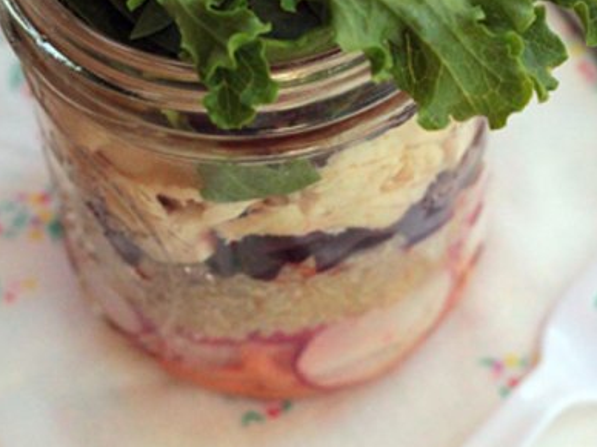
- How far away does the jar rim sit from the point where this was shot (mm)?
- 354 mm
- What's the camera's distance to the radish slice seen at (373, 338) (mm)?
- 429 mm
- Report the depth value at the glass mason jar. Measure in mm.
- 368 mm
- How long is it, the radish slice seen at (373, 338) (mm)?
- 33 mm
